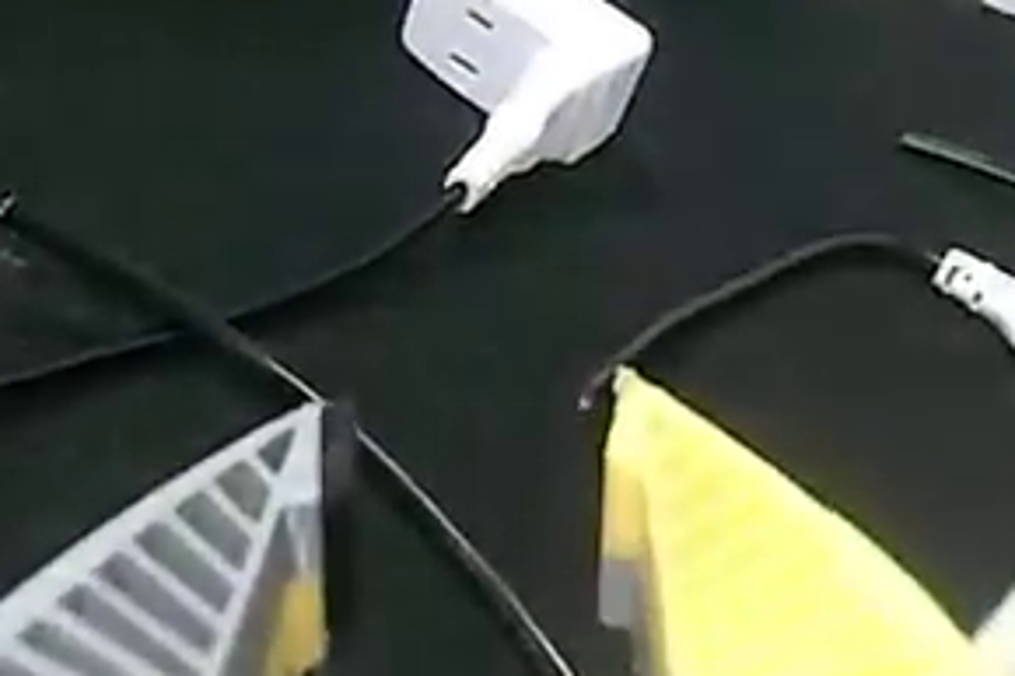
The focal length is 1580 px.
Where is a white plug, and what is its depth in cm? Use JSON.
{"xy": [540, 50], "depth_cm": 31.4}
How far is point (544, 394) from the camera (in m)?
0.27
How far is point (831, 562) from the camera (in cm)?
11.1
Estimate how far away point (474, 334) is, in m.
0.28
